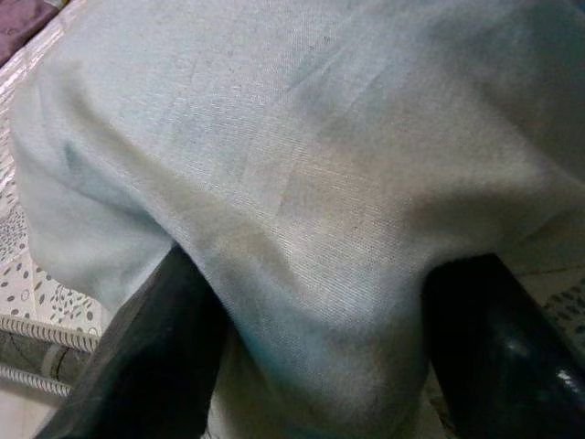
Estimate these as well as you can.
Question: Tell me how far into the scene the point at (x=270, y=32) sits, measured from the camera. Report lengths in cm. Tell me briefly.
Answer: About 8 cm.

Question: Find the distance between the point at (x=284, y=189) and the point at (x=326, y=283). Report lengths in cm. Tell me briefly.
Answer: Around 2 cm, point to point.

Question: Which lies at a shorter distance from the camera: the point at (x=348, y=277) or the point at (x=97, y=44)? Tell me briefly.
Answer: The point at (x=348, y=277), by the look of it.

